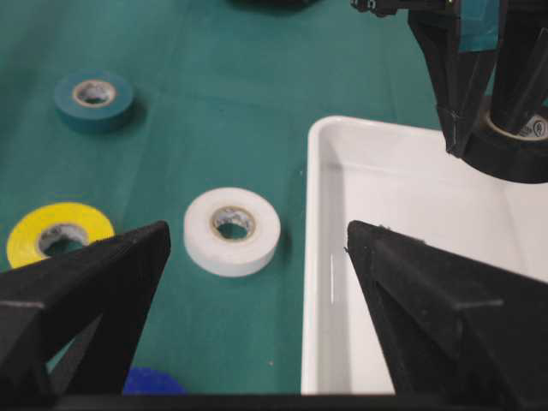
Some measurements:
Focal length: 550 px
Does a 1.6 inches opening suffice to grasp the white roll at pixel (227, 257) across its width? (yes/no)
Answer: No.
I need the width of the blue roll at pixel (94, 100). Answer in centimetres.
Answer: 6.8 centimetres.
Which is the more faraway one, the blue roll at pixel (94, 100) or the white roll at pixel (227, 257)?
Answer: The blue roll.
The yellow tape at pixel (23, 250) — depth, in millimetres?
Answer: 394 millimetres.
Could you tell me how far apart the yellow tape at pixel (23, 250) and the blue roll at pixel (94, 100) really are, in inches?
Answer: 7.2 inches.
